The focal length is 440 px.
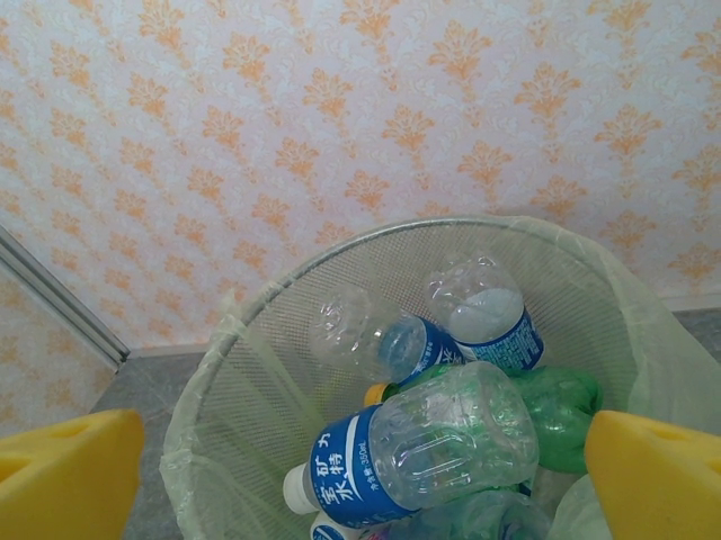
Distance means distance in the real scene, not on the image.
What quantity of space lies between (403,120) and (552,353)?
0.290 m

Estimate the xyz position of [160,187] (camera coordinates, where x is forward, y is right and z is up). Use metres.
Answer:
(0.610, -0.285, 0.110)

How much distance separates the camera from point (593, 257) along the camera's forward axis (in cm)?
24.1

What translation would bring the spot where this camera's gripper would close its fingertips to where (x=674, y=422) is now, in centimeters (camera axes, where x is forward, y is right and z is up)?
(7.4, 11.8, -2.5)

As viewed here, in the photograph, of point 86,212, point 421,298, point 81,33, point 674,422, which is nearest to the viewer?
point 674,422

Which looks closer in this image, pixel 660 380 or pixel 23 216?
pixel 660 380

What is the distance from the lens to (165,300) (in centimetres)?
78.1

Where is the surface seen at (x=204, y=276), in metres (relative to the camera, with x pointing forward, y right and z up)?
(0.715, -0.261, -0.016)

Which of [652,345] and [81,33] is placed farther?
[81,33]

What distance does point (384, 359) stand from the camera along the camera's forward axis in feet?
1.094

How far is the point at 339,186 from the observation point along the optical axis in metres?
0.552

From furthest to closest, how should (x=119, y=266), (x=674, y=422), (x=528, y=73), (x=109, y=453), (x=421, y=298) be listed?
(x=119, y=266)
(x=528, y=73)
(x=421, y=298)
(x=674, y=422)
(x=109, y=453)

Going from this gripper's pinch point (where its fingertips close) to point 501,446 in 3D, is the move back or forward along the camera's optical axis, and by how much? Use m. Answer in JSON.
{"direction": "forward", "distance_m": 0.113}

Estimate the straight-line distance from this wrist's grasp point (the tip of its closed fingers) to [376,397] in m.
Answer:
0.244

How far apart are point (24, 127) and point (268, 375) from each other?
0.536m

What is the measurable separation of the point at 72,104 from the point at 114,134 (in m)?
0.057

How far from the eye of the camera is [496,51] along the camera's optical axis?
0.415 metres

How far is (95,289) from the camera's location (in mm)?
800

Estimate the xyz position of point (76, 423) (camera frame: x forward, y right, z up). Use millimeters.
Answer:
(83, -55, -30)

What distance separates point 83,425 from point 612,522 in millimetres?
103

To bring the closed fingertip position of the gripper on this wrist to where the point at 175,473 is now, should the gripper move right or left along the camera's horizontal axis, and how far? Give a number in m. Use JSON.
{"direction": "left", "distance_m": 0.103}

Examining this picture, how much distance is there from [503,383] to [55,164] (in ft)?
2.218

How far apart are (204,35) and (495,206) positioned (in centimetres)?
37.3

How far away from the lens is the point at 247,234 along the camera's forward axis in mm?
636

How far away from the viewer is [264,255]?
0.658m

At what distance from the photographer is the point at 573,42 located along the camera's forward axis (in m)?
0.397

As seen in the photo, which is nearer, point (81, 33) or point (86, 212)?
point (81, 33)
